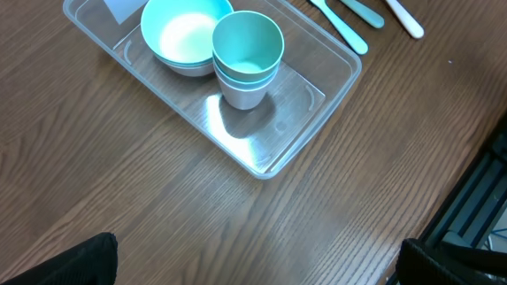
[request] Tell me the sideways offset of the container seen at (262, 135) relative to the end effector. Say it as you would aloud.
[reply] right six millimetres
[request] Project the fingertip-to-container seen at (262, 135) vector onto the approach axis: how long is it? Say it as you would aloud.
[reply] two hundred ninety-nine millimetres
